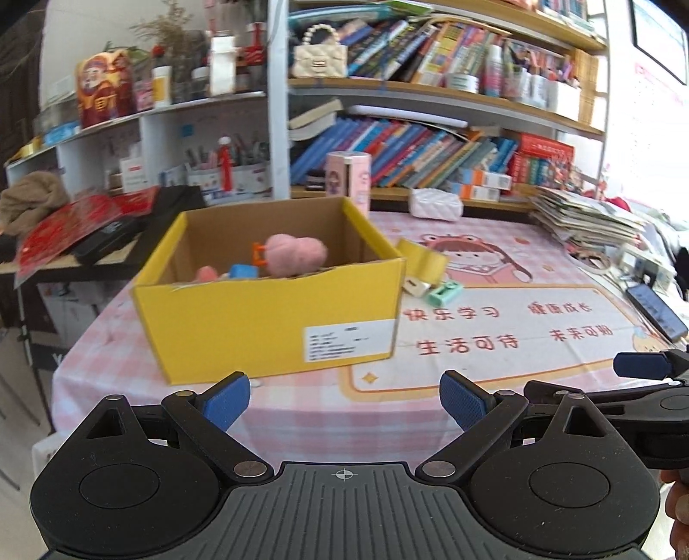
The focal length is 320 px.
What's the distance to the pink plush toy at x=295, y=254 from the camera position, in inches?
14.1 inches

Next: the yellow tape roll at x=422, y=260 or the yellow cardboard box at x=267, y=318, which is closer to the camera?
the yellow cardboard box

Now find how far the yellow cardboard box at x=267, y=318 is from the spot at pixel x=318, y=507. (in inches)
8.9 inches

